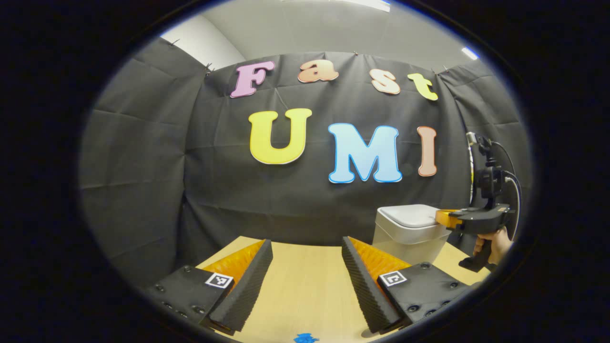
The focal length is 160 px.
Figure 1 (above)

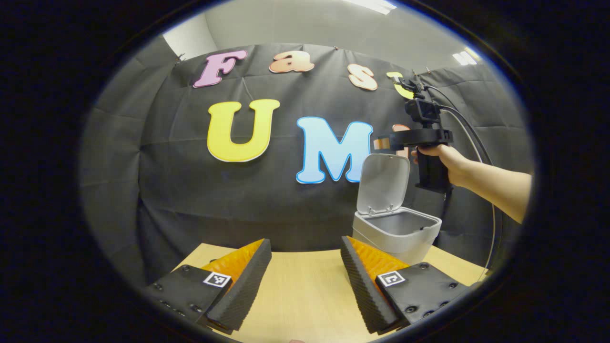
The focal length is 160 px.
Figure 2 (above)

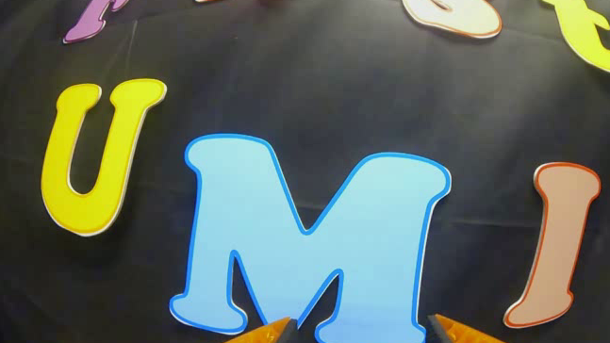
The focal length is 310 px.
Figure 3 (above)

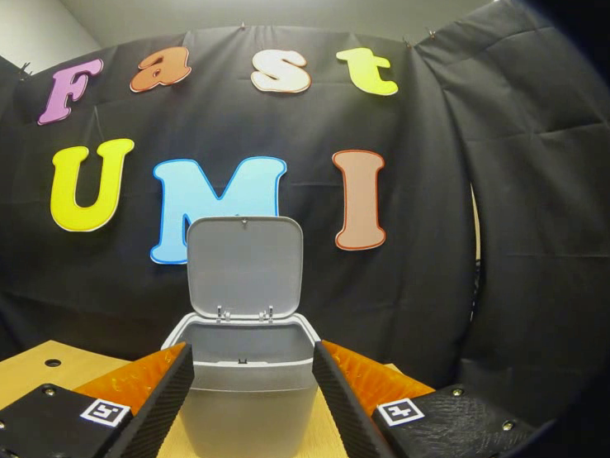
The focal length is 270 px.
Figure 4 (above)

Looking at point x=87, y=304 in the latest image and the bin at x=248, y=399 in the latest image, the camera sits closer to the bin at x=248, y=399 in the latest image.
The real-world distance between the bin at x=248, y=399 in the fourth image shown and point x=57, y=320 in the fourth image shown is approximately seventy-seven centimetres.
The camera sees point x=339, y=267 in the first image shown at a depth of fifty-two centimetres.
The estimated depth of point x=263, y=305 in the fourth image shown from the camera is forty-three centimetres.
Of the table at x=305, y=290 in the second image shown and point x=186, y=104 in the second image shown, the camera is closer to the table at x=305, y=290 in the second image shown.
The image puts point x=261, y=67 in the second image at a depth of sixty centimetres.
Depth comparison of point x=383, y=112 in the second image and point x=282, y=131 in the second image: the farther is point x=383, y=112 in the second image.
